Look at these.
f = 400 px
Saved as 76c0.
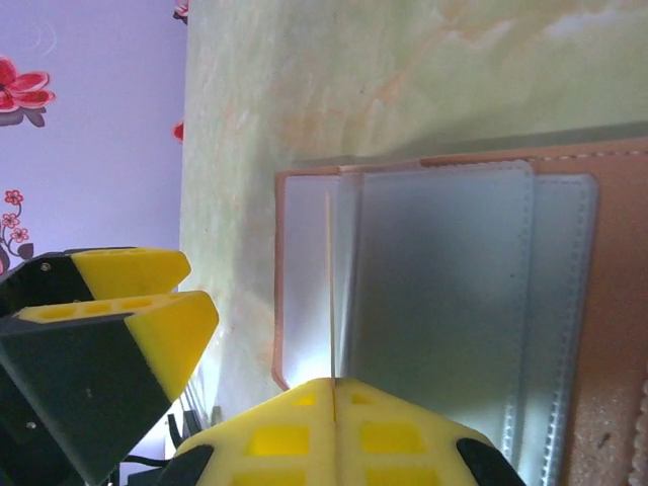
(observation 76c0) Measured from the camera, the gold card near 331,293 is 6.1in away.
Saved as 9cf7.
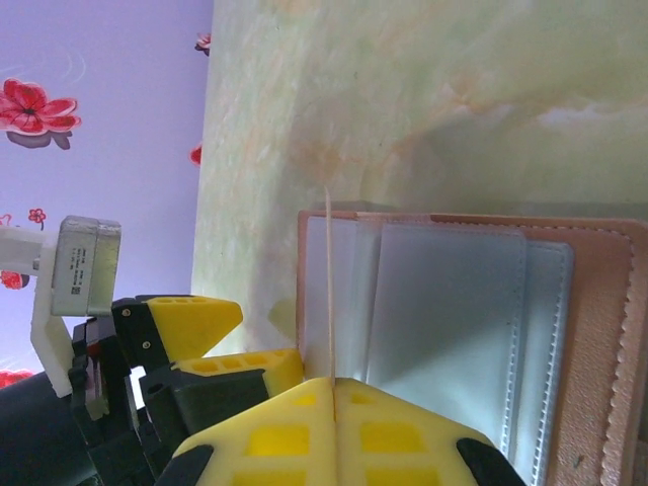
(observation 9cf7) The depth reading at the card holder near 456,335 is 4.3in.
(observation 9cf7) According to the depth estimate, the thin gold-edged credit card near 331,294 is 6.6in from the camera.
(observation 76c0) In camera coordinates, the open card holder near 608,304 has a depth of 2.7in.
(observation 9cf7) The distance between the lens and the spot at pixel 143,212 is 23.9in.
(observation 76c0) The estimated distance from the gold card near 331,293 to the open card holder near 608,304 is 3.9in.
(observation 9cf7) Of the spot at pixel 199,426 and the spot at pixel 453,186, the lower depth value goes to the spot at pixel 453,186.
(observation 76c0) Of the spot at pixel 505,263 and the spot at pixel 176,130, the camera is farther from the spot at pixel 176,130.
